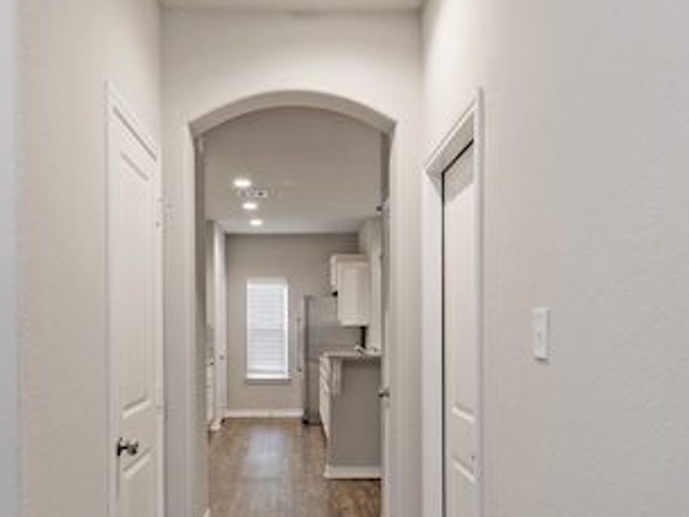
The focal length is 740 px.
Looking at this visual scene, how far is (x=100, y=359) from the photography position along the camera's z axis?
2.09 m

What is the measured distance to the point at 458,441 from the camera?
2.72 meters

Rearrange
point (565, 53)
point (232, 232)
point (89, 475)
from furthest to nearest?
point (232, 232), point (89, 475), point (565, 53)

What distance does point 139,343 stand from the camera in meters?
2.60

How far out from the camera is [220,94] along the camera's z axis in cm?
320

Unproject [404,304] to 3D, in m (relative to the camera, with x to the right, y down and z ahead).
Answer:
(0.25, 0.21, 3.20)

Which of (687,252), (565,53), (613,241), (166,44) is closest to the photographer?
(687,252)

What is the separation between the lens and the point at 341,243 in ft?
34.6

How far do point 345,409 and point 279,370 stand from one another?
178 inches

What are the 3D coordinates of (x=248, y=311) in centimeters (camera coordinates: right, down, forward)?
(-139, 77, 1050)

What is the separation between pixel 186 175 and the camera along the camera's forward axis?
3.20 metres

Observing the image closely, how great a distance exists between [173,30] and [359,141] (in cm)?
248

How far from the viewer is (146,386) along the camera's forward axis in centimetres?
271

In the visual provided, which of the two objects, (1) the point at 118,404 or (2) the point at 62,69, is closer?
(2) the point at 62,69

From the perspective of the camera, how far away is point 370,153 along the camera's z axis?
5919 mm

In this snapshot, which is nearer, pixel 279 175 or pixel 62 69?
pixel 62 69

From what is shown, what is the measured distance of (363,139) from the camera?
549 centimetres

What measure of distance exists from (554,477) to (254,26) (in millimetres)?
2351

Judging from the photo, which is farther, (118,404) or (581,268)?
(118,404)

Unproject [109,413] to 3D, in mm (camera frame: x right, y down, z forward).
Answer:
(-706, 467, 2154)

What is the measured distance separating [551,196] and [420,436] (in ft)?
5.72

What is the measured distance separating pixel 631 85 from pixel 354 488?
4899mm

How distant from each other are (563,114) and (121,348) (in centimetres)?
147
